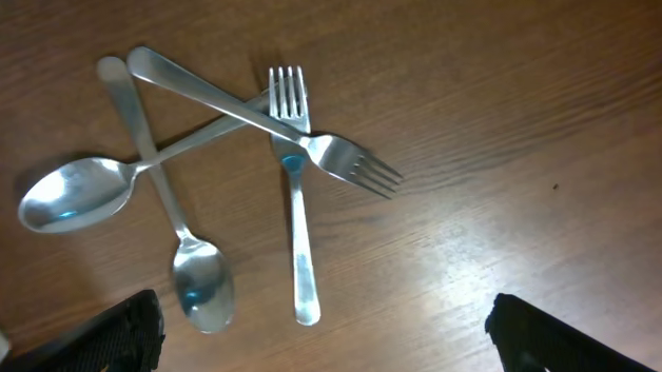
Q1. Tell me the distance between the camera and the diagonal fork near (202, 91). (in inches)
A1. 8.7 inches

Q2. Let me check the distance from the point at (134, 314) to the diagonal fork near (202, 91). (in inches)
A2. 6.8 inches

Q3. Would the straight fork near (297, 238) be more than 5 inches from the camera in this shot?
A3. yep

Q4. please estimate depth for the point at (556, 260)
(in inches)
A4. 11.1 inches

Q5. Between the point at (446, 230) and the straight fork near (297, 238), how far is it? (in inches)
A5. 4.5 inches

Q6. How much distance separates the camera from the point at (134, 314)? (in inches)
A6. 3.2 inches

